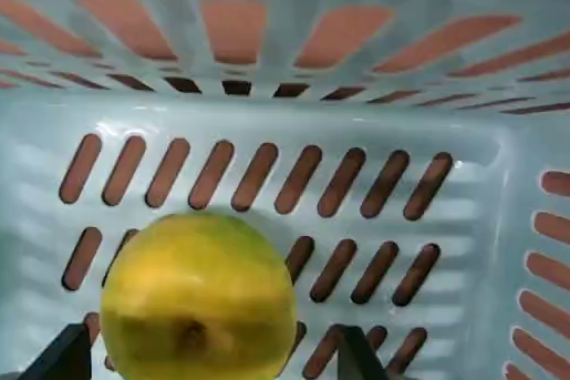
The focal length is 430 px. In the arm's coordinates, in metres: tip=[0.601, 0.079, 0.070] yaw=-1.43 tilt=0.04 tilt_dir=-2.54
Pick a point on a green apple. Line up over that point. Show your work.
Green apple: pixel (198, 311)
Where the gripper would land: (217, 329)
Offset right in the image ≈ -0.007 m
Offset up in the image ≈ 0.007 m
Image right, in the arm's axes = (cos(yaw), sin(yaw)) = (cos(-1.43), sin(-1.43)) = (0.140, -0.990)
Image up, in the arm's axes = (-sin(yaw), cos(yaw)) = (0.990, 0.140)
Move = offset right × image right + offset up × image up = -0.007 × (0.140, -0.990) + 0.007 × (0.990, 0.140) = (0.006, 0.008) m
Goal = tip + move = (0.601, 0.079) + (0.006, 0.008) = (0.607, 0.087) m
Length of the move = √(0.006² + 0.008²) = 0.010 m
Lined up already (within 0.02 m)? 0.010 < 0.02, so yes
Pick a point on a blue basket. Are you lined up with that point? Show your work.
Blue basket: pixel (504, 161)
Where the gripper would land: (217, 329)
Offset right in the image ≈ 0.138 m
Offset up in the image ≈ 0.056 m
Image right, in the arm's axes = (cos(yaw), sin(yaw)) = (cos(-1.43), sin(-1.43)) = (0.140, -0.990)
Image up, in the arm's axes = (-sin(yaw), cos(yaw)) = (0.990, 0.140)
Move = offset right × image right + offset up × image up = 0.138 × (0.140, -0.990) + 0.056 × (0.990, 0.140) = (0.075, -0.129) m
Goal = tip + move = (0.601, 0.079) + (0.075, -0.129) = (0.676, -0.050) m
Length of the move = √(0.075² + (-0.129)²) = 0.149 m
Lined up (within 0.02 m)? 0.149 ≥ 0.02, so no
